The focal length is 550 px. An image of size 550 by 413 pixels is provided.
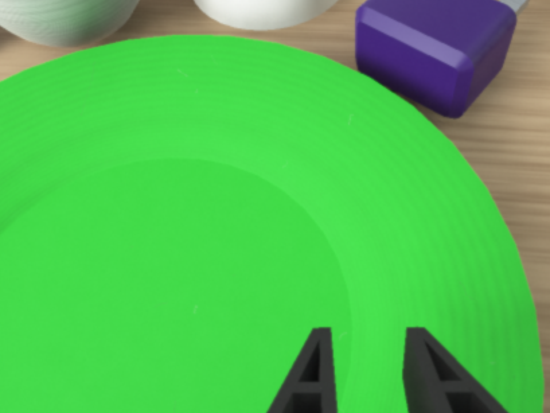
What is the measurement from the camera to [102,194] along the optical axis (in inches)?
5.99

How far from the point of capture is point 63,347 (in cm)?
13.1

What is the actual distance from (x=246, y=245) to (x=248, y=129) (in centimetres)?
3.4

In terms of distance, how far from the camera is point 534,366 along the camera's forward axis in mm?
105

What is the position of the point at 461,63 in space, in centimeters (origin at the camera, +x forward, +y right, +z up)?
(13.6, 4.8, 3.6)

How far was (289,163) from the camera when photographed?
146 mm

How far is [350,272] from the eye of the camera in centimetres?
13.0

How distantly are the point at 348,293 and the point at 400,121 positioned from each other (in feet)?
0.154

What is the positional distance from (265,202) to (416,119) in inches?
1.77

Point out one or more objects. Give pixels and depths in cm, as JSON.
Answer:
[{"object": "plate", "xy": [184, 254], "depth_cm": 13.9}, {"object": "plug", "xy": [435, 36], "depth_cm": 13.9}]

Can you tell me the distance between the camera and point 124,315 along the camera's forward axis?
13.3 cm

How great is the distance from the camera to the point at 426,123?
0.139 metres

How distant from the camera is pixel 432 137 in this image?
0.447ft

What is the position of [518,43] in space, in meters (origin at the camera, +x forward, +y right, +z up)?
(0.168, 0.077, 0.051)
